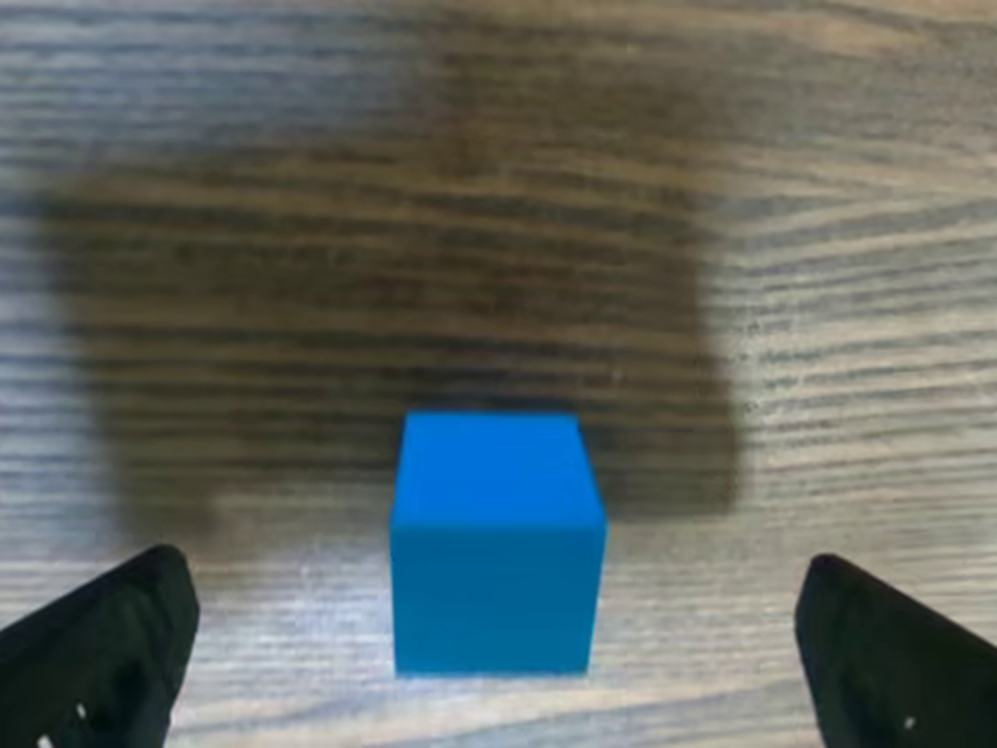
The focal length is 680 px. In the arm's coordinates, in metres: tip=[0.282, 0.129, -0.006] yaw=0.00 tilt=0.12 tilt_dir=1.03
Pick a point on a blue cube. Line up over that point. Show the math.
Blue cube: pixel (497, 510)
Going straight down, the gripper lands at: (492, 589)
Gap right in the image ≈ -0.001 m
Gap up in the image ≈ 0.020 m
Image right, in the arm's axes = (cos(yaw), sin(yaw)) = (cos(0.00), sin(0.00)) = (1.000, 0.000)
Image up, in the arm's axes = (-sin(yaw), cos(yaw)) = (0.000, 1.000)
Move = gap right × image right + gap up × image up = -0.001 × (1.000, 0.000) + 0.020 × (0.000, 1.000) = (-0.001, 0.020) m
Target = tip + move = (0.282, 0.129) + (-0.001, 0.020) = (0.281, 0.149) m
Length of the move = √((-0.001)² + 0.020²) = 0.02002 m
Lined up before moving (within 0.02 m)? 0.02002 ≥ 0.02, so no
